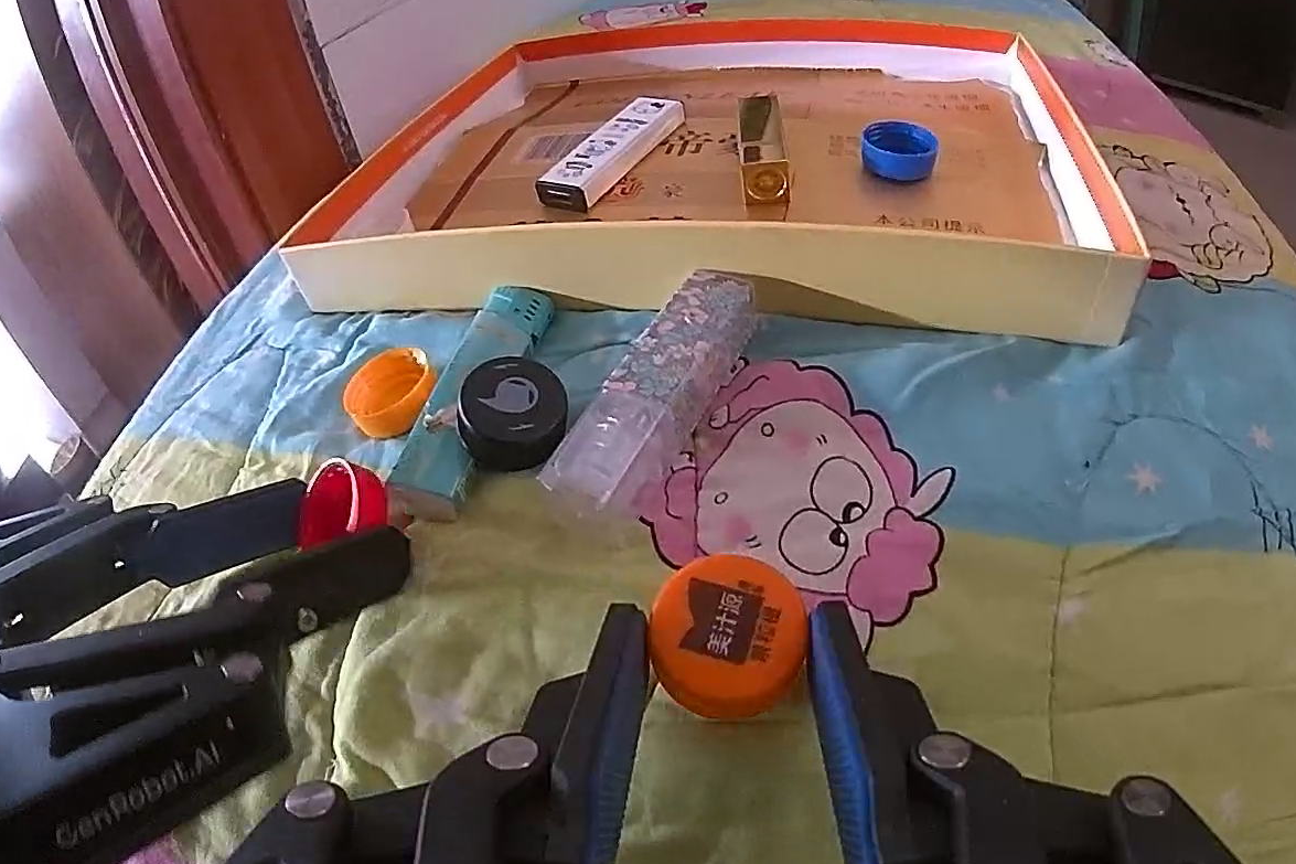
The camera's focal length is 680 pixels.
1. After turning the printed photo 180 degrees, which side of the black lid is the orange cap at 728,635 on, left or right?
1) right
2) left
2
2. Which side of the blue cap at 900,152, left or right in the camera view, faces away from the black lid?
1) right
2) left
1
3. In top-left-origin pixel coordinates, would checking whether the y of the black lid is below the y of the orange cap at 728,635 numerically return true?
1) no
2) yes
2
